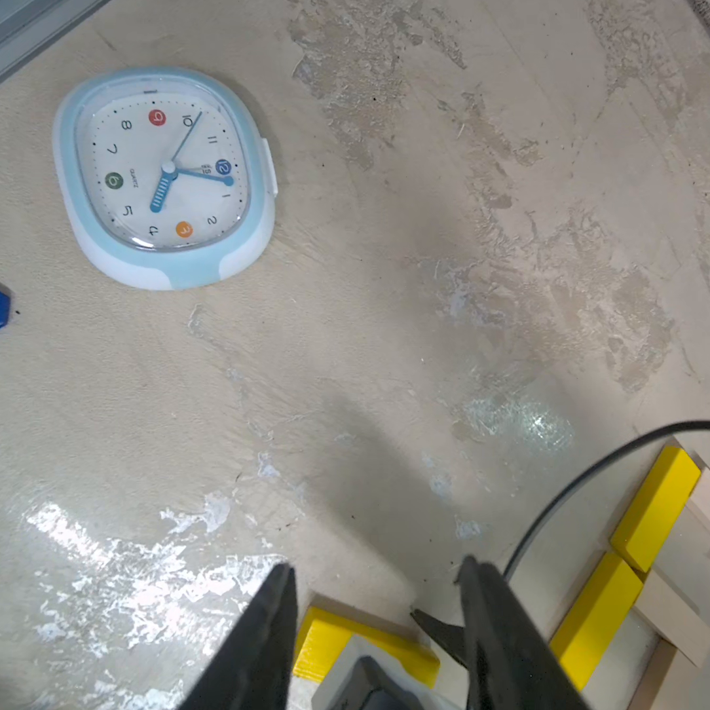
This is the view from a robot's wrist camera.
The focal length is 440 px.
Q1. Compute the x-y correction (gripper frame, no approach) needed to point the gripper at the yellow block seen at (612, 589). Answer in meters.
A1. Right 0.162 meters; down 0.213 meters

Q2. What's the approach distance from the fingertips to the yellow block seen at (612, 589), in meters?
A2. 0.149 meters

